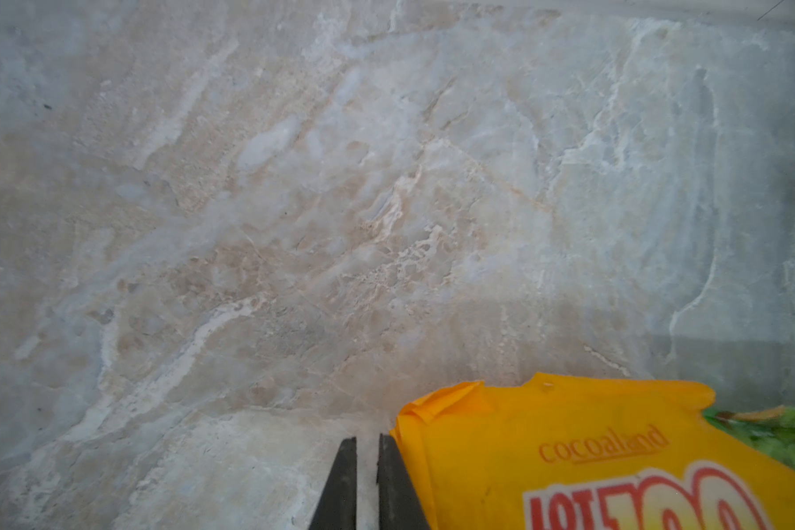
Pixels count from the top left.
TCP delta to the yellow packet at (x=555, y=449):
right by 60 mm, up by 2 mm, back by 1 mm
